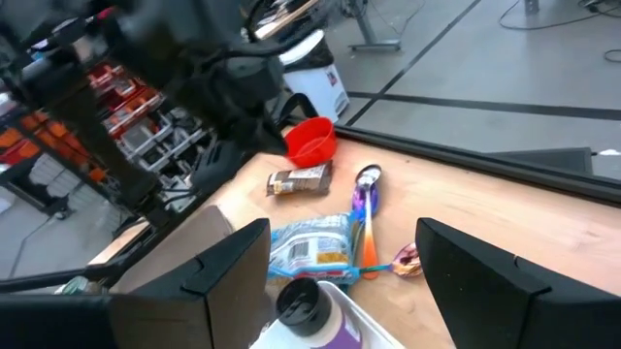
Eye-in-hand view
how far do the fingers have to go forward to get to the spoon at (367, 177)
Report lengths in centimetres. 36.4 cm
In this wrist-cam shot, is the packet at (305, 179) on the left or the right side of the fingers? left
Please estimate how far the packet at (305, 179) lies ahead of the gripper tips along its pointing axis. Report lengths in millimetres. 424 mm
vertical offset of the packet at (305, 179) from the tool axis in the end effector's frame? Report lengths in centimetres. down 14.6 cm
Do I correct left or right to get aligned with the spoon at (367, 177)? right
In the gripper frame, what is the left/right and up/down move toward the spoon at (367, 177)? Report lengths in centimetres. right 7.5 cm, down 11.9 cm
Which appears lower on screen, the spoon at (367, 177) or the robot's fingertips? the robot's fingertips
